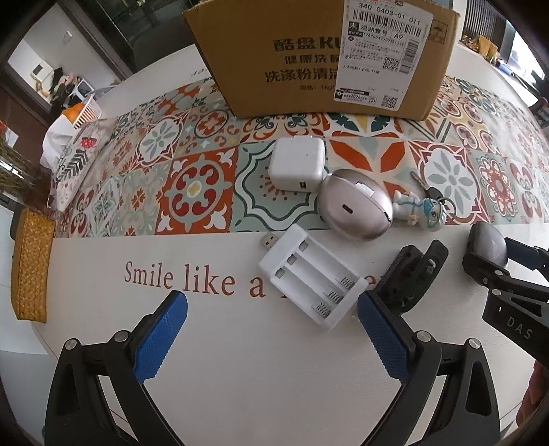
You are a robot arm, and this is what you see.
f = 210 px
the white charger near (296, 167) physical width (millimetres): 44
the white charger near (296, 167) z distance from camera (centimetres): 16.0
